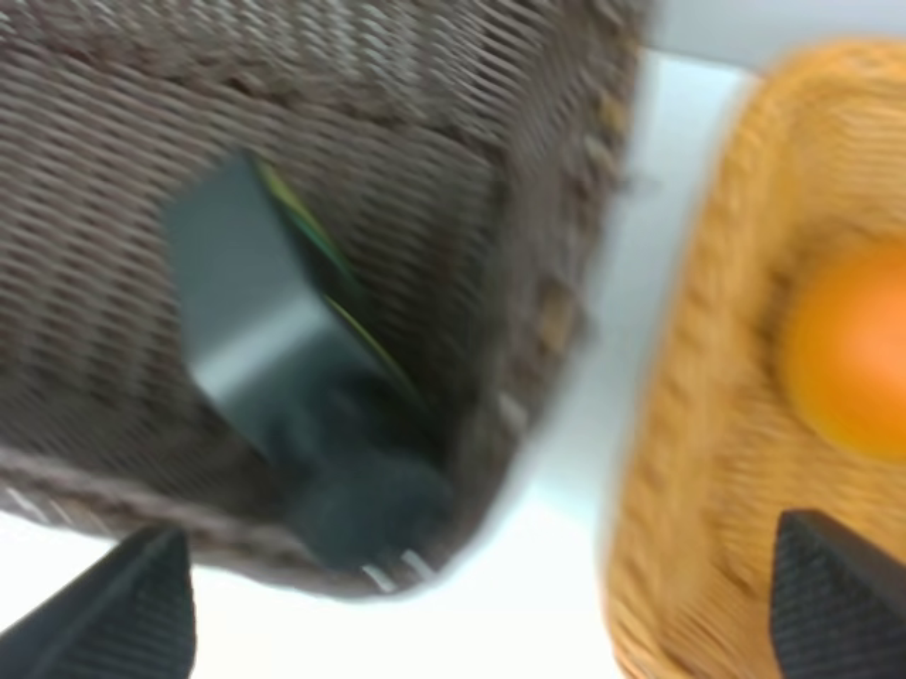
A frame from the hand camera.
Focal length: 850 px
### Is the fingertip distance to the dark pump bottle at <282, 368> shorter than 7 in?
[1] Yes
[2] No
[1]

